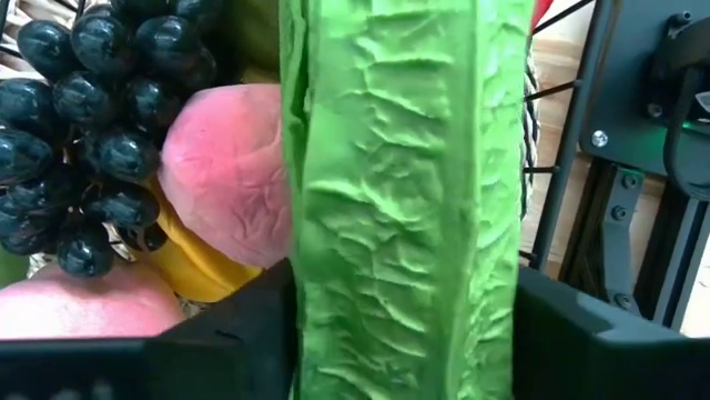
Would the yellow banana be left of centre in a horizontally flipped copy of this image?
no
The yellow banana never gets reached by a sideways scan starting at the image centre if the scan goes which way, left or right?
right
